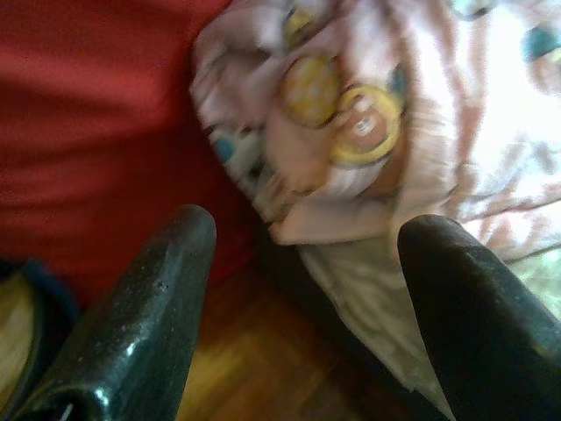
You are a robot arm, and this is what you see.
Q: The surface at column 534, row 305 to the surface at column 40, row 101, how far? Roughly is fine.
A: That's roughly 34 cm.
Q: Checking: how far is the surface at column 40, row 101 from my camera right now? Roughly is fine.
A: I'd say 28 cm.
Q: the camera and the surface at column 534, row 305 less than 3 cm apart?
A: Nope
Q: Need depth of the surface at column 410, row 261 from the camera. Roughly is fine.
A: The depth is 10 cm.
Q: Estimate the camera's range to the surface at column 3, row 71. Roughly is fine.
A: I'd say 24 cm.
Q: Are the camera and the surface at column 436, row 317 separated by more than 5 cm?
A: Yep
